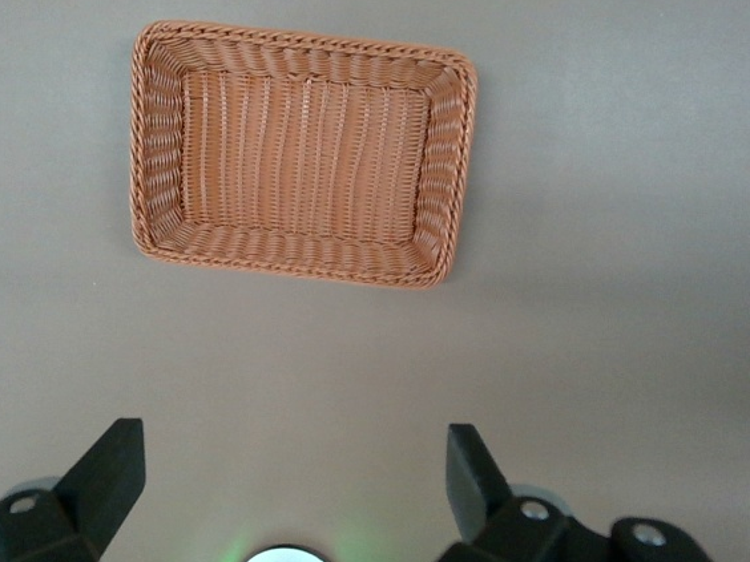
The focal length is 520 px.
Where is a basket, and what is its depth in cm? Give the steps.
Pixel: (295, 154)
Edges: (132, 136), (466, 172)
Span in the image = √((466 − 132)² + (172 − 136)²) = 336 px
Actual span ≈ 34.6 cm
Depth = focal length × actual span / span in the image = 520 × 34.6 / 336 = 53.5 cm
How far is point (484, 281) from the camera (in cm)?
61.4
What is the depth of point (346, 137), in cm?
58.0
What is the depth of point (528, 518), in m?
0.101
